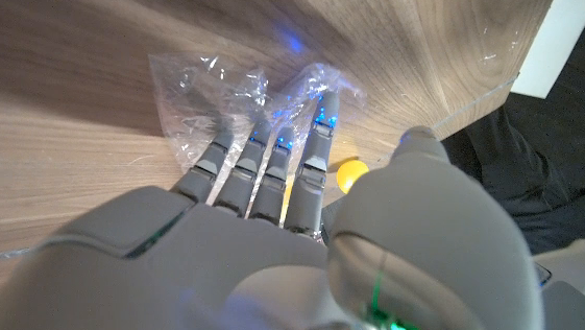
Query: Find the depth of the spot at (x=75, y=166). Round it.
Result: 14 centimetres
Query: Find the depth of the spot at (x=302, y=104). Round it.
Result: 16 centimetres
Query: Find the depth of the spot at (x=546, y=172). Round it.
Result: 101 centimetres
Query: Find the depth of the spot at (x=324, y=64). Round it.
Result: 16 centimetres
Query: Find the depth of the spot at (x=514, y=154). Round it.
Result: 111 centimetres
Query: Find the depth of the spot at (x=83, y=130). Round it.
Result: 12 centimetres
